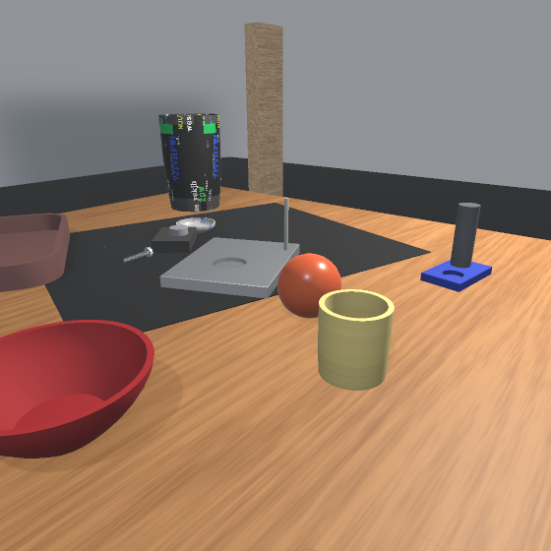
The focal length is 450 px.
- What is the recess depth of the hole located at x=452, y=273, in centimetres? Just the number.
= 0.5
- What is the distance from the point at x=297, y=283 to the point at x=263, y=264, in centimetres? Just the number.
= 12.8
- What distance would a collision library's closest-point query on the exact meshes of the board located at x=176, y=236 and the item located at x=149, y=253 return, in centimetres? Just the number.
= 1.1
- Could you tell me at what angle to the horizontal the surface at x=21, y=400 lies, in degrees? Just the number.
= 44
